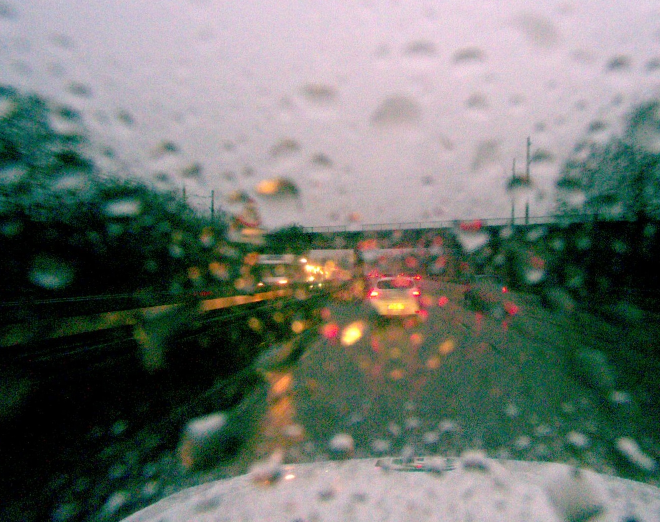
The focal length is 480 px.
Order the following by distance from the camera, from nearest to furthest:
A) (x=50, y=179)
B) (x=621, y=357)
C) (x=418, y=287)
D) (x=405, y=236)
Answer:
1. (x=621, y=357)
2. (x=418, y=287)
3. (x=50, y=179)
4. (x=405, y=236)

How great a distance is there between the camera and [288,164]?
12.7 metres

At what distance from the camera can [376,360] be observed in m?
14.3

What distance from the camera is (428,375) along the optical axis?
7182 millimetres

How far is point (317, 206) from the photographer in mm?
12811

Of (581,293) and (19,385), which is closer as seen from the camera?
(19,385)

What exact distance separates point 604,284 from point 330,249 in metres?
24.4

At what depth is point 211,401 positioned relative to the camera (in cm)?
618

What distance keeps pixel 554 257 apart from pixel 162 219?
39.7 m

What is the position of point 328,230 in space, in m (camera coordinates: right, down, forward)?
(0.04, -0.78, 12.87)

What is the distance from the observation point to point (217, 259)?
41.4ft

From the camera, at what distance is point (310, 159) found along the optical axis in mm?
12751

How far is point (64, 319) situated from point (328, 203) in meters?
7.70

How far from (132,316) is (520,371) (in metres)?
5.82

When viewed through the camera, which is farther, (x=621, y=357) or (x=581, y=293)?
(x=581, y=293)

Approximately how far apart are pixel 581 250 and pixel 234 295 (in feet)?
93.9

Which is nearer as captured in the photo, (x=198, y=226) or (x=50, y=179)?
(x=198, y=226)

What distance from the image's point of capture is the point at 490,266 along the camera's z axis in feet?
67.2

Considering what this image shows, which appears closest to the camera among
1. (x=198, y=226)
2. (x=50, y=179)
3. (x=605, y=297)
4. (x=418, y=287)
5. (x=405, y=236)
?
(x=198, y=226)

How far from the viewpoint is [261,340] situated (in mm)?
11047

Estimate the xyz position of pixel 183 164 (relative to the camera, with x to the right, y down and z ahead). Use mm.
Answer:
(-3377, -2276, 12393)

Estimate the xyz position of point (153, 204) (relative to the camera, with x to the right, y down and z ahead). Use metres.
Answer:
(-4.08, -1.31, 12.44)

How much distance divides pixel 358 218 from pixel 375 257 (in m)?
2.23
